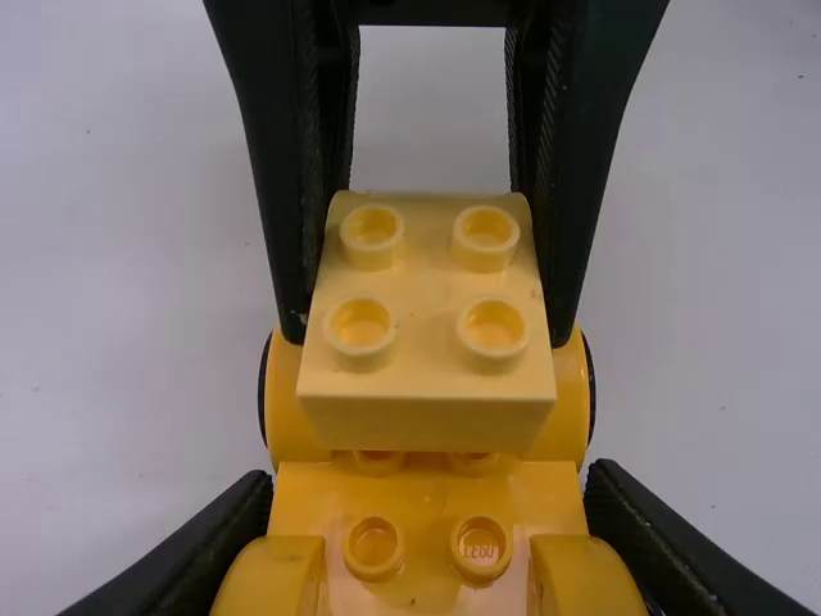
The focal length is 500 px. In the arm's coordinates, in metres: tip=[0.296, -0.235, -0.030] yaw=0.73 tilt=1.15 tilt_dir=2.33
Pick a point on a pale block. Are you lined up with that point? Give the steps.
Pale block: pixel (427, 302)
Spot straight below the gripper: (424, 494)
Offset right in the picture ≈ 0.004 m
Offset up in the picture ≈ 0.013 m
Picture right, in the arm's axes = (cos(yaw), sin(yaw)) = (cos(0.73), sin(0.73)) = (0.745, 0.667)
Picture up, in the arm's axes = (-sin(yaw), cos(yaw)) = (-0.667, 0.745)
Move = offset right × picture right + offset up × picture up = 0.004 × (0.745, 0.667) + 0.013 × (-0.667, 0.745) = (-0.006, 0.012) m
Goal = tip + move = (0.296, -0.235) + (-0.006, 0.012) = (0.290, -0.223) m
Length of the move = √((-0.006)² + 0.012²) = 0.013 m
Lined up (within 0.02 m)? 0.013 < 0.02, so yes
